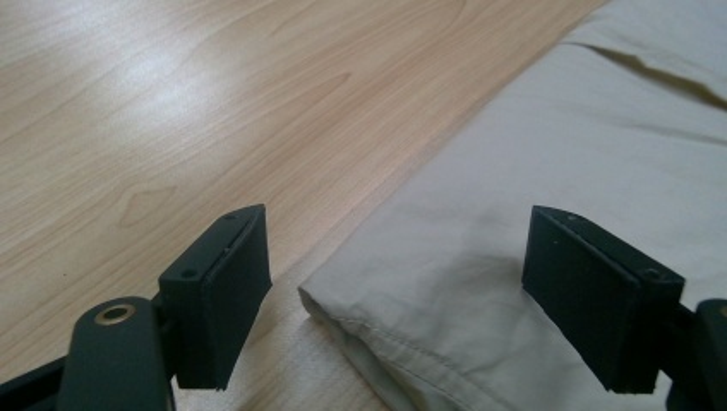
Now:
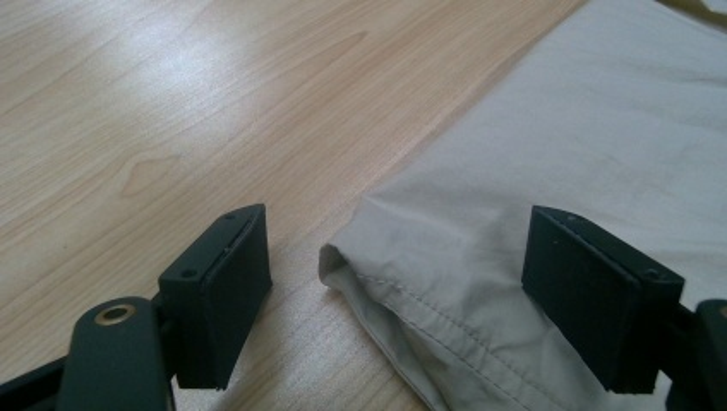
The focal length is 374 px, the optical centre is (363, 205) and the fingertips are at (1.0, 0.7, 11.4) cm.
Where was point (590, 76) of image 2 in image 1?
[547, 121]
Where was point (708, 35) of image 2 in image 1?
[644, 89]
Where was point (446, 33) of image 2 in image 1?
[423, 76]
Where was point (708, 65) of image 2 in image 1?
[643, 116]
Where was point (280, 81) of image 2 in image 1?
[270, 117]
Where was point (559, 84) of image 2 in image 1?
[521, 128]
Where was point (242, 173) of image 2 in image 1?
[236, 205]
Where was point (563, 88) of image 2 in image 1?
[523, 131]
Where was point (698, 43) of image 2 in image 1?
[635, 96]
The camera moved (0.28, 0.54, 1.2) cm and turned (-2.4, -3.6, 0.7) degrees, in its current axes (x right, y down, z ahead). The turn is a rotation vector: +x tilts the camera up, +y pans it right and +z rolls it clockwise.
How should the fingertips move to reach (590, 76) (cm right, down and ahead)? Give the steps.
Match in image 1: (547, 121)
Lens distortion: small
Without the rotation = (547, 121) rotated by (2.4, 3.6, -0.7) degrees = (578, 99)
Shift in y = 99 − 76 = 23 px
Pixels from centre = 99 − 205 = -106 px
Depth = (focal length × move down − pixels from centre × move ahead) / shift = (374 × 0.54 − (-106) × 1.2) / 23 = (201.96 − (-127.2)) / 23 = 329.16 / 23 = 14.3 cm
Right of the camera = (x − centre x) × depth / focal length = (590 − 363) × 14.3 / 374 = 8.7 cm
Down from the camera = (y − centre y) × depth / focal length = (76 − 205) × 14.3 / 374 = -4.9 cm
Offset = (right, down, depth) − fingertips = (8.7, -4.9, 14.3) − (1.0, 0.7, 11.4) = (7.7, -5.6, 2.9) cm
Between the fingers? no
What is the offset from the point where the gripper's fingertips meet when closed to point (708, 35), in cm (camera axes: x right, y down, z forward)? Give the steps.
Match in image 1: (644, 89)
Lens distortion: small
Without the rotation = (644, 89) rotated by (2.4, 3.6, -0.7) degrees = (686, 61)
Shift in y = 61 − 35 = 26 px
Pixels from centre = 61 − 205 = -144 px
Depth = (focal length × move down − pixels from centre × move ahead) / shift = (374 × 0.54 − (-144) × 1.2) / 26 = (201.96 − (-172.8)) / 26 = 374.76 / 26 = 14.4 cm
Right of the camera = (x − centre x) × depth / focal length = (708 − 363) × 14.4 / 374 = 13.3 cm
Down from the camera = (y − centre y) × depth / focal length = (35 − 205) × 14.4 / 374 = -6.5 cm
Offset = (right, down, depth) − fingertips = (13.3, -6.5, 14.4) − (1.0, 0.7, 11.4) = (12.3, -7.2, 3.0) cm
Between the fingers? no
